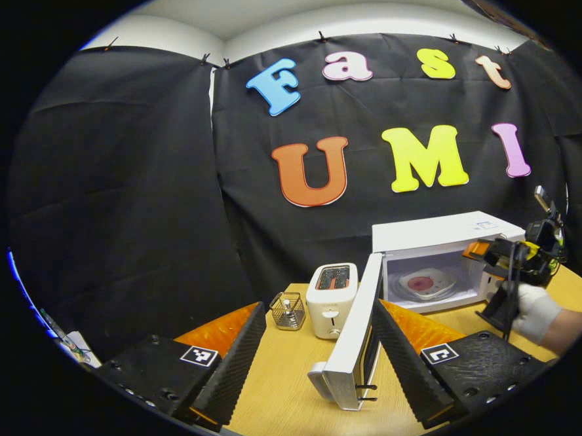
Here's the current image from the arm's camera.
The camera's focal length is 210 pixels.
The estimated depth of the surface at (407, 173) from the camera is 68.2 centimetres.
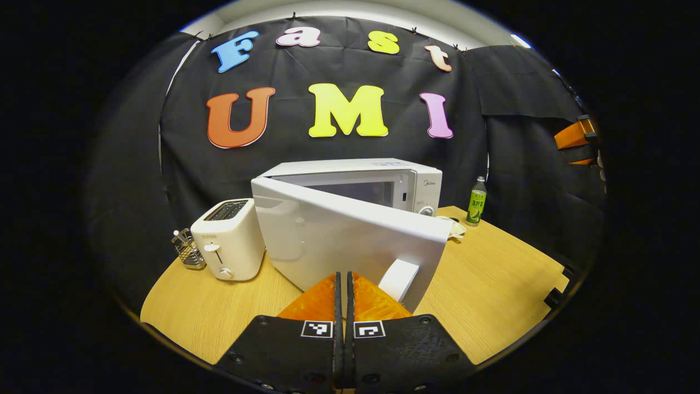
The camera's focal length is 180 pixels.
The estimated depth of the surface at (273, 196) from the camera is 23.1 centimetres.
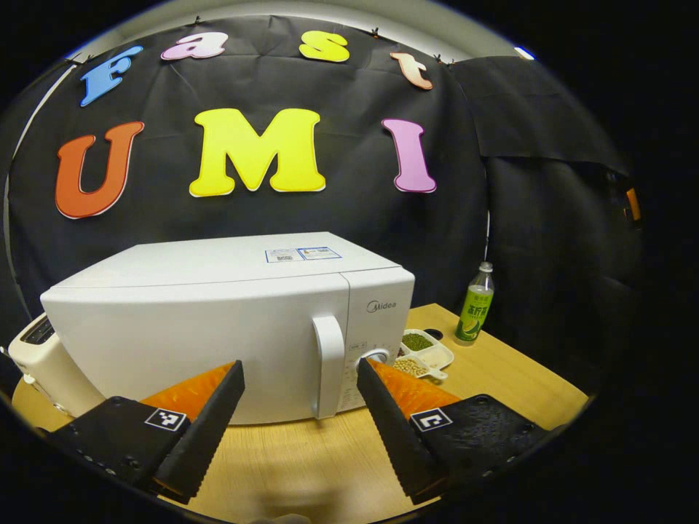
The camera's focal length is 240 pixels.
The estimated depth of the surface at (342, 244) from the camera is 32.3 centimetres.
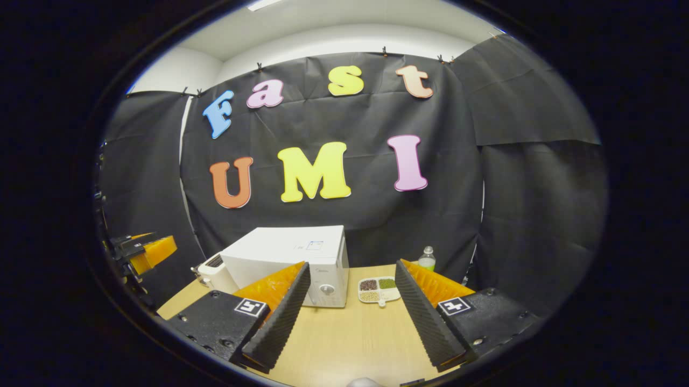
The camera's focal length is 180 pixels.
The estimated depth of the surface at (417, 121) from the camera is 78.8 centimetres.
